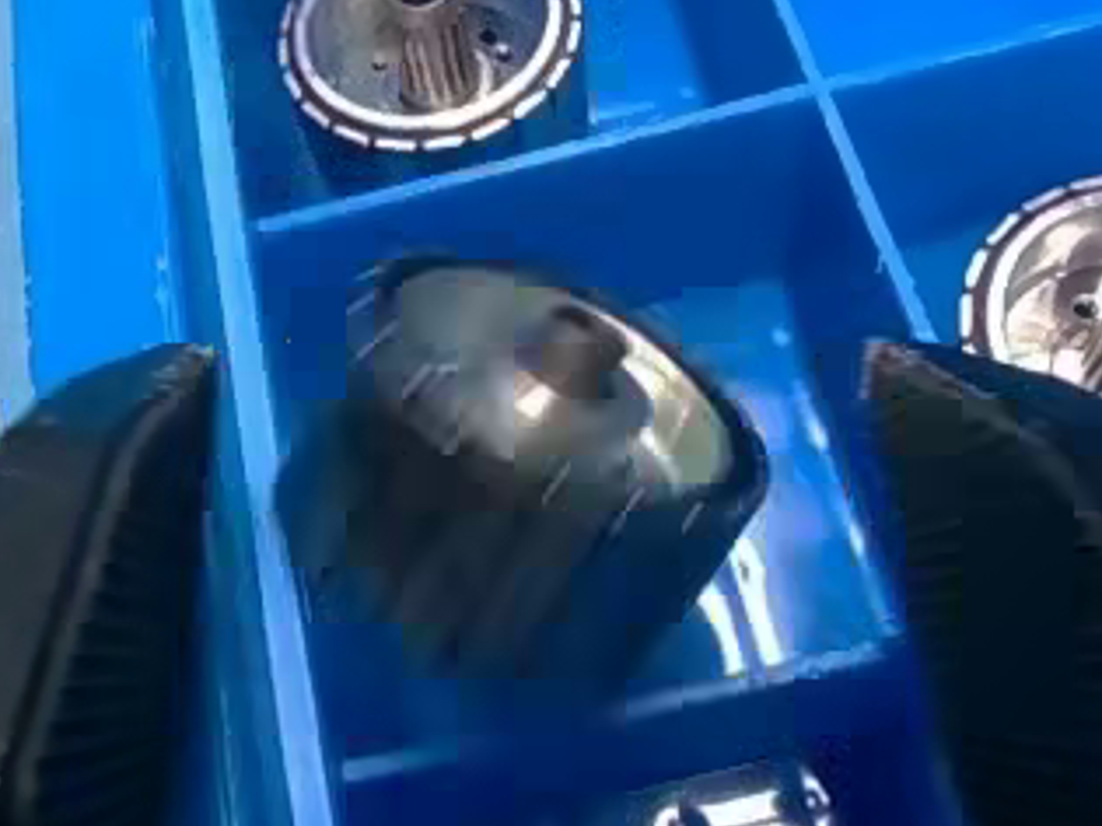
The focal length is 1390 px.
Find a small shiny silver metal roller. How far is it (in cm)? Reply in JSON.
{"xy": [516, 432], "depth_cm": 9.0}
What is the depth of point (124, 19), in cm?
12.6
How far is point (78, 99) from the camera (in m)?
0.123
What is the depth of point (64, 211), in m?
0.118
